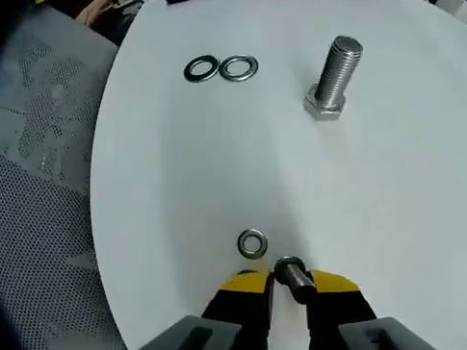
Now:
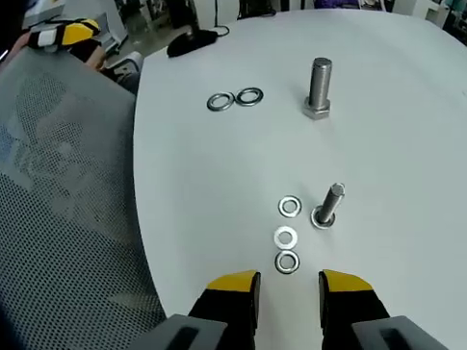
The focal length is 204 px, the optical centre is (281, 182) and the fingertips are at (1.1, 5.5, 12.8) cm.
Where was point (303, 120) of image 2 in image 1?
[303, 117]
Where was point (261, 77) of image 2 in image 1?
[265, 46]
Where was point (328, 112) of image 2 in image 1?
[339, 114]
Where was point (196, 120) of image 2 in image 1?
[170, 89]
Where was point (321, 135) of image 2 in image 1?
[322, 141]
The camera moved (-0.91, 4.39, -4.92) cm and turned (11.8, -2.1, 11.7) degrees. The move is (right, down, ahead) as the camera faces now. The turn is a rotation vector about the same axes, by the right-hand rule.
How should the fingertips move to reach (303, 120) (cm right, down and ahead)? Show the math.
Match in image 1: (303, 117)
Lens distortion: small
Without the rotation = (303, 117) rotated by (-11.8, 2.1, -11.7) degrees = (300, 157)
Parallax in y = 157 − 120 = 37 px
Pixels from centre = 157 − 182 = -25 px
Depth = (focal length × move down − pixels from centre × move ahead) / parallax = (204 × 4.39 − (-25) × (-4.92)) / 37 = (895.56 − 123) / 37 = 772.56 / 37 = 20.9 cm
Right of the camera ≈ 2.4 cm
Down from the camera ≈ -6.6 cm
Offset = (right, down, depth) − fingertips = (2.4, -6.6, 20.9) − (1.1, 5.5, 12.8) = (1.3, -12.1, 8.1) cm
Is that point where the fingertips would close? no
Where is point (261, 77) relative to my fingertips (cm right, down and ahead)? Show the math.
Match in image 1: (265, 46)
Lens distortion: too large to triangulate
Depth ≈ 25.5 cm
Right of the camera ≈ -2.7 cm
Down from the camera ≈ -14.7 cm
Offset = (right, down, depth) − fingertips = (-2.7, -14.7, 25.5) − (1.1, 5.5, 12.8) = (-3.8, -20.2, 12.7) cm
Is that point where the fingertips would close? no
